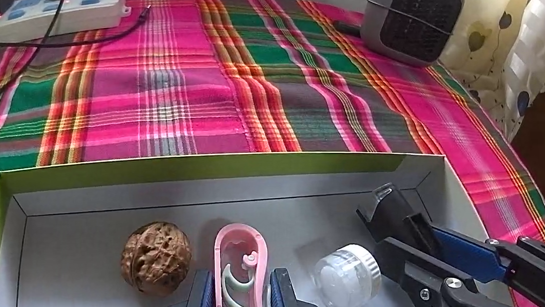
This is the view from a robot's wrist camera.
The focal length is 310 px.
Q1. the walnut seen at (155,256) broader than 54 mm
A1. no

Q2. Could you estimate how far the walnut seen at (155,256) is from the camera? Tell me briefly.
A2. 108 mm, roughly.

